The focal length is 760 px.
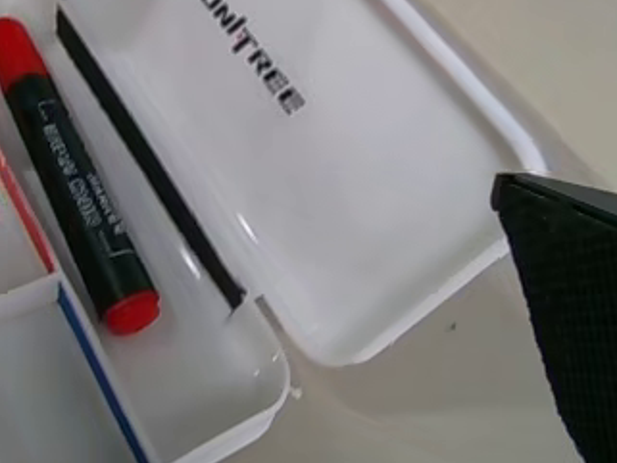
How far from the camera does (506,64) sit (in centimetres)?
36.8

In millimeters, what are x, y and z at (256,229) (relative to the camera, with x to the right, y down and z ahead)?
(-17, -1, 246)

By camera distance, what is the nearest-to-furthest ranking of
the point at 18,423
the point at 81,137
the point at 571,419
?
the point at 571,419 → the point at 18,423 → the point at 81,137

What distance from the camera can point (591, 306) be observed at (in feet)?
0.285

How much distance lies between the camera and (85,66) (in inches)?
10.50

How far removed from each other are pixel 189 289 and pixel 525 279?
147mm

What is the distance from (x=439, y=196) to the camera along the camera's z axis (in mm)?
210

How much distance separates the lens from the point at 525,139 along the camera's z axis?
0.642ft

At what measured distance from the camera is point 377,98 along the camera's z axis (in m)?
0.216

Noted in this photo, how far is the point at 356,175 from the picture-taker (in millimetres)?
223

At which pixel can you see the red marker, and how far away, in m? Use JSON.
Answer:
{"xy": [70, 171], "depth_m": 0.232}

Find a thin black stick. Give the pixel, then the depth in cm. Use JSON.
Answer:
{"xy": [148, 160], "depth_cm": 25.6}

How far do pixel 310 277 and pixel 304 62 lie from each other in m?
0.065

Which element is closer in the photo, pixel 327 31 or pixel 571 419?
pixel 571 419

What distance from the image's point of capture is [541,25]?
396mm

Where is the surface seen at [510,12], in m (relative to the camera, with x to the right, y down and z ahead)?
(0.102, -0.112, 0.395)

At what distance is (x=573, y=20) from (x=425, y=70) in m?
0.237

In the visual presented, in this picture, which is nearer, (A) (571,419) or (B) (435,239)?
(A) (571,419)

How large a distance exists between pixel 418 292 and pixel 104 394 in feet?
0.293
